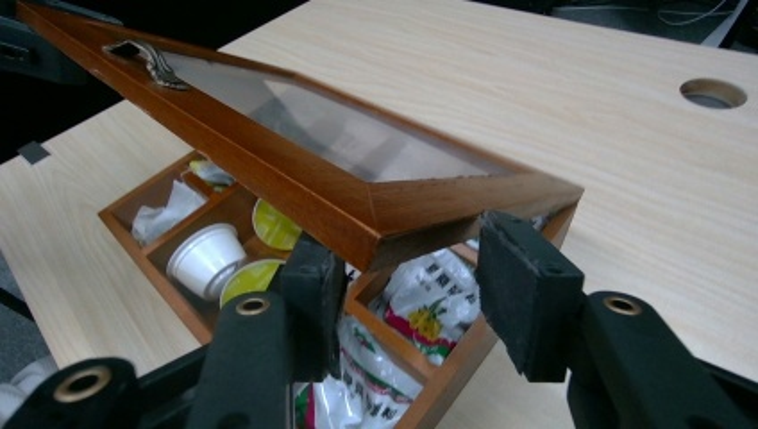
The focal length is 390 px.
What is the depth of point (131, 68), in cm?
15.0
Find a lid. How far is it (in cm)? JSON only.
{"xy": [283, 145], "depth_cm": 10.7}
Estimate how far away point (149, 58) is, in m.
0.164
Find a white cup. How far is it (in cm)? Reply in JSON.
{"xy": [204, 263], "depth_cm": 24.4}
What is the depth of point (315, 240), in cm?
8.4
